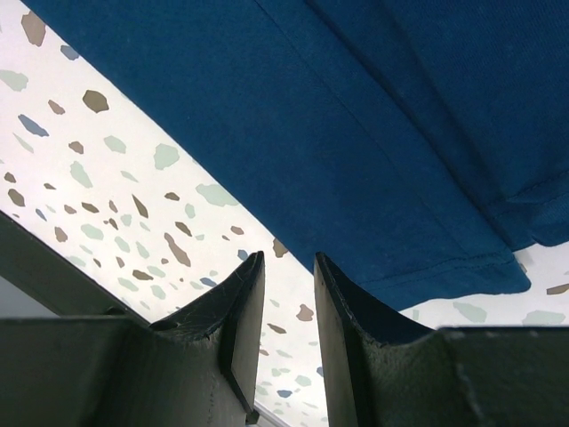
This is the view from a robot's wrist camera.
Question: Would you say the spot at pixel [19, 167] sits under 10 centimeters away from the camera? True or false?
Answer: False

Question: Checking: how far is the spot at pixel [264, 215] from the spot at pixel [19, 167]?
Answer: Roughly 18.4 centimeters

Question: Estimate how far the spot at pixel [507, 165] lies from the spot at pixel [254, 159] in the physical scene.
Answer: Roughly 10.7 centimeters

